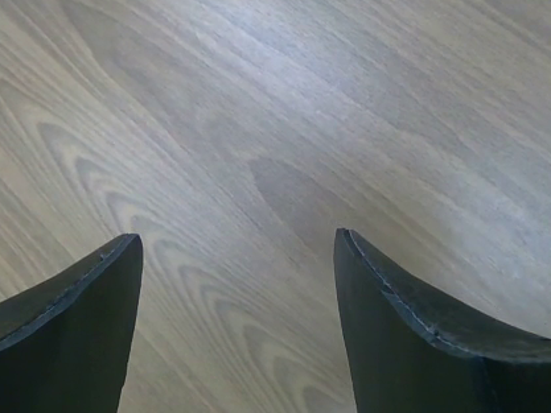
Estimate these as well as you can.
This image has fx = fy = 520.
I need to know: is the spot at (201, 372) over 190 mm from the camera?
yes
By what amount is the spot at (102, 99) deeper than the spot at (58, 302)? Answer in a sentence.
I'd say 202 mm.
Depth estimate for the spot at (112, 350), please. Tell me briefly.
Maybe 120 mm.
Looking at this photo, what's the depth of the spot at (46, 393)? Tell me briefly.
Roughly 83 mm.
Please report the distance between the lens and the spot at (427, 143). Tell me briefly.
About 246 mm.
